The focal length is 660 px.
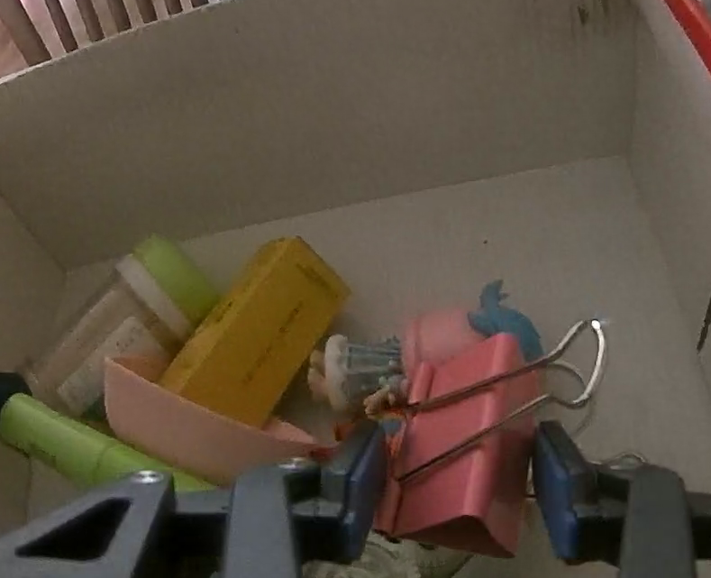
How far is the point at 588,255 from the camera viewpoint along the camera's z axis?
0.24 m

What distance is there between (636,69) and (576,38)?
2.6 cm

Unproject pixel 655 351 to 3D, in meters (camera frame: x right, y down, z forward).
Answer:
(0.102, 0.022, 0.213)

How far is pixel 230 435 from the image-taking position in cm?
17.9

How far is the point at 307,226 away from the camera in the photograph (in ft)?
0.94

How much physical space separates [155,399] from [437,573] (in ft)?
0.30

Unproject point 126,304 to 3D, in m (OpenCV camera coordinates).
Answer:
(-0.082, 0.006, 0.232)

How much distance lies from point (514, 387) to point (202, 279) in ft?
0.45

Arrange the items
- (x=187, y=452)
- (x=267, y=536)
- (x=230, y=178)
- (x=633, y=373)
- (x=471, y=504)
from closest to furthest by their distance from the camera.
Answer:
(x=267, y=536) → (x=471, y=504) → (x=187, y=452) → (x=633, y=373) → (x=230, y=178)

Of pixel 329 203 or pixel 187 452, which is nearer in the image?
pixel 187 452

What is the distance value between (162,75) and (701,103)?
0.600 feet

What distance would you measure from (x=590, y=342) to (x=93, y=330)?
17.6 centimetres

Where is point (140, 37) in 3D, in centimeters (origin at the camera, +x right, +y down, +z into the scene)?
(-7.9, -8.8, 22.1)

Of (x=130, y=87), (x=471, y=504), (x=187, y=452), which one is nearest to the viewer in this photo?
(x=471, y=504)

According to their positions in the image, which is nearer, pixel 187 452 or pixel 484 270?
pixel 187 452

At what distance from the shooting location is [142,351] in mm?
227

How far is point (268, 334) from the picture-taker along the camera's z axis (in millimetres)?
219

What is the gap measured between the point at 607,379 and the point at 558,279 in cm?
4.5

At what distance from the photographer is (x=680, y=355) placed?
0.686ft

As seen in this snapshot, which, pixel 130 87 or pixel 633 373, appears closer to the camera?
pixel 633 373

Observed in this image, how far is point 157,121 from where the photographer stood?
0.817ft

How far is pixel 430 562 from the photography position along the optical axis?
18.2cm

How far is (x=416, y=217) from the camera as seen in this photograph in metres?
0.28
